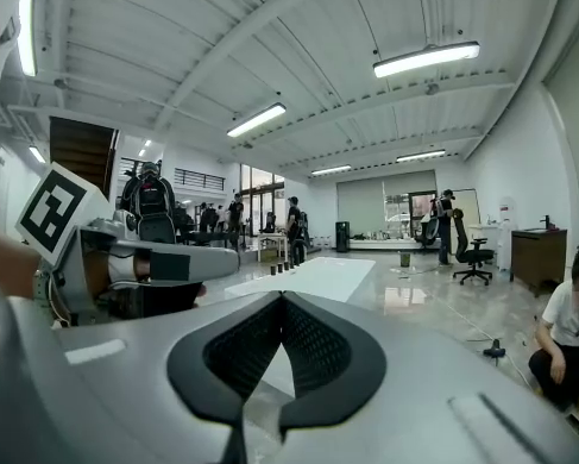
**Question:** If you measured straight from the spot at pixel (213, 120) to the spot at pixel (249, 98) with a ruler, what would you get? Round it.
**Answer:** around 89 centimetres

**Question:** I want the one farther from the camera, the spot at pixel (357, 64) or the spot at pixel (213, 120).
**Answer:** the spot at pixel (213, 120)

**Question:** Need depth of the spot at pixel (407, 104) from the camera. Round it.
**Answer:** around 206 centimetres

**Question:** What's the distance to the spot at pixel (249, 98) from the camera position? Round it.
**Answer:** around 210 centimetres

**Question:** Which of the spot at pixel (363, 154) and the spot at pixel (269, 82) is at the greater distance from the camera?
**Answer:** the spot at pixel (363, 154)

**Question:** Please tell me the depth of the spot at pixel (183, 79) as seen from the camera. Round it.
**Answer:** around 155 centimetres

